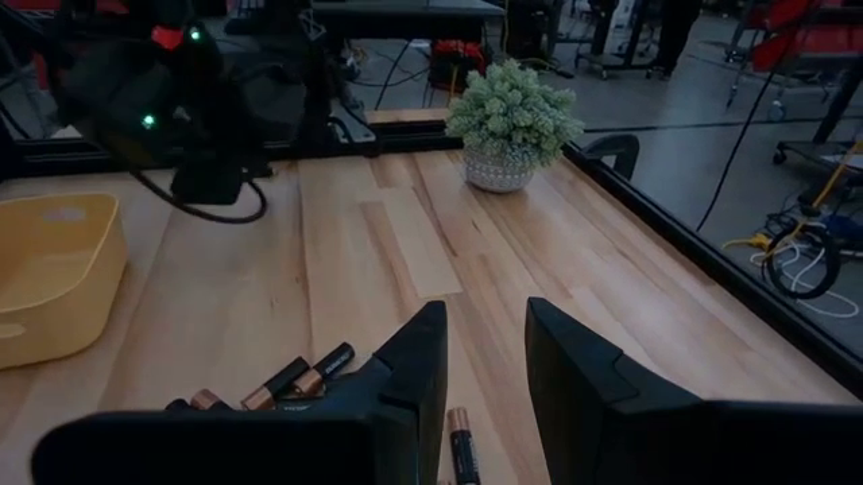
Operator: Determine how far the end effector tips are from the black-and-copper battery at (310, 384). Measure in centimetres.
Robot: 22.7
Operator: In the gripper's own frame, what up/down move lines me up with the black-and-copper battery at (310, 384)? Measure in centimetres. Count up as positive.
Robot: -13.9
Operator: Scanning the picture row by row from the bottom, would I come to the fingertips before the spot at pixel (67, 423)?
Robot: no
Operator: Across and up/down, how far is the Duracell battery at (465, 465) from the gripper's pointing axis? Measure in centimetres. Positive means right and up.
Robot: (0.7, -15.6)
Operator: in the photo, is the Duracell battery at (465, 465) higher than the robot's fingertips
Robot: no
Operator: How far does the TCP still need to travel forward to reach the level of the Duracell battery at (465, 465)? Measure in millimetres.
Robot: 99
